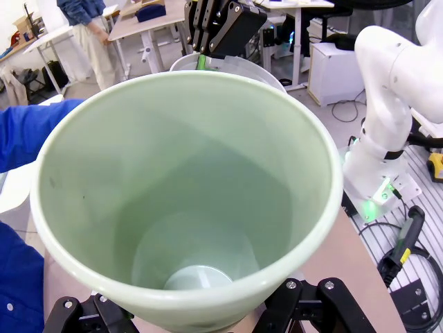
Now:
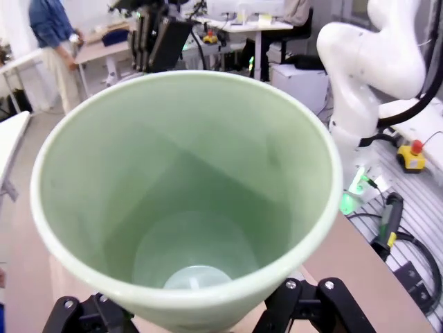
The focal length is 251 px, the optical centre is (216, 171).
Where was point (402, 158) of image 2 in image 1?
[432, 166]
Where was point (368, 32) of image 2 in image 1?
[409, 44]
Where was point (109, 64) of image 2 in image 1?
[144, 40]
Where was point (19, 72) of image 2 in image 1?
[54, 45]
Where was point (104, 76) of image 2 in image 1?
[141, 46]
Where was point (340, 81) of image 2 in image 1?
[372, 90]
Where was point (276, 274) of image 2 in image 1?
on the gripper
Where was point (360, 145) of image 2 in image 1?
[386, 158]
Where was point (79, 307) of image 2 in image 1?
on the gripper
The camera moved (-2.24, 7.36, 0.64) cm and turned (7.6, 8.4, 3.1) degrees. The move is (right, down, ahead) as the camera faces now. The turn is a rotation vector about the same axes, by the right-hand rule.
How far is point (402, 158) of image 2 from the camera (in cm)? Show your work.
Same point in image 1: (432, 166)
Lens distortion: too large to triangulate
Depth by eye ≈ 66.0 cm
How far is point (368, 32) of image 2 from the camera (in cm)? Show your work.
Same point in image 1: (409, 44)
Lens distortion: too large to triangulate
Depth by eye ≈ 37.1 cm
